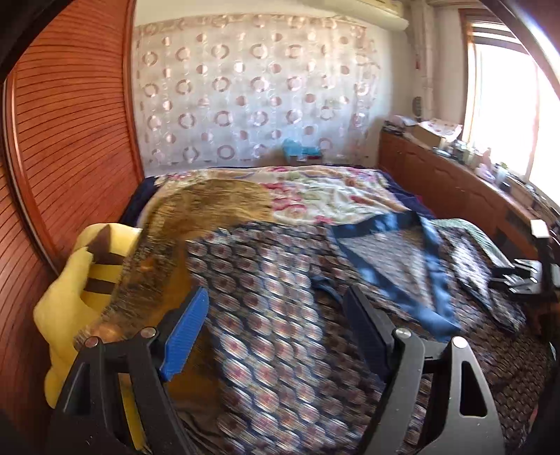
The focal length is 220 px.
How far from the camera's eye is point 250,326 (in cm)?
15.0

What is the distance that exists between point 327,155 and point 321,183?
98.7 cm

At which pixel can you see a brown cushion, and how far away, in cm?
[209,203], 28.0 cm

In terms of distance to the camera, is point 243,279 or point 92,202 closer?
point 243,279

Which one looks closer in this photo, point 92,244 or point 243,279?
point 243,279

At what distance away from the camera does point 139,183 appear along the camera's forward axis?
0.899m

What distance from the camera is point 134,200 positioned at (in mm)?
808

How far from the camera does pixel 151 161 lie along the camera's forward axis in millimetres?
1743

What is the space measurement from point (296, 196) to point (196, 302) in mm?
917

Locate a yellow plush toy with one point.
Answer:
[81,280]

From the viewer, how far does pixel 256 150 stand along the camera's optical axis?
1.844 meters

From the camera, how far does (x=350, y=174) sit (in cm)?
124.7

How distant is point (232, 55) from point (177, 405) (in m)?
2.001

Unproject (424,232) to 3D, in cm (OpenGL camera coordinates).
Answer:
(27.1, 0.6, -32.4)

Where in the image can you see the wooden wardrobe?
[70,139]

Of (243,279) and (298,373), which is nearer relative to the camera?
(298,373)

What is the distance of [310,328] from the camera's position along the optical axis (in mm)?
189

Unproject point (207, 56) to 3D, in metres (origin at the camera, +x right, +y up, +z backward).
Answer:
(-0.546, 1.469, -1.246)

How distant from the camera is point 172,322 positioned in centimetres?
7.8

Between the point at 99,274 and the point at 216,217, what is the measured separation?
26.2 centimetres
